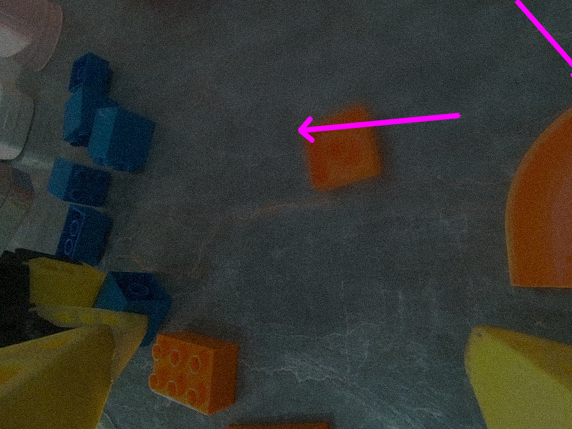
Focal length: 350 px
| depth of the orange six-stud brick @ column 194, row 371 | 17.7 cm |
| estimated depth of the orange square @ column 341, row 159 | 15.9 cm |
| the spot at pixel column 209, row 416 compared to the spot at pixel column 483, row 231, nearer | The spot at pixel column 483, row 231 |
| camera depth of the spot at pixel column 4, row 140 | 42.0 cm |
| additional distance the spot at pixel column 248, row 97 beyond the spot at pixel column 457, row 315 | 8.7 cm |
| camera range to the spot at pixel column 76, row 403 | 7.7 cm |
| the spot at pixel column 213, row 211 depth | 22.1 cm |
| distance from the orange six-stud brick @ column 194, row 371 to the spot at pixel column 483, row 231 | 15.0 cm |
